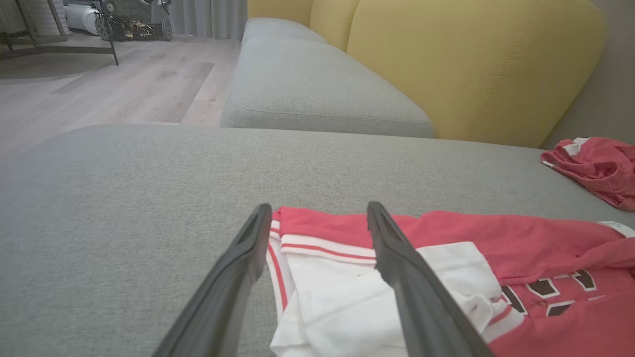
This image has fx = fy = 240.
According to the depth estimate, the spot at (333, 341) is one hundred thirty-one millimetres from the camera.
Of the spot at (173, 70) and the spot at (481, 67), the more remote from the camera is the spot at (173, 70).
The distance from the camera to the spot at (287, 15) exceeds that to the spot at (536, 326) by two thousand two hundred thirty-three millimetres.
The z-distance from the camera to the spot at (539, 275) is one hundred ninety-one millimetres.
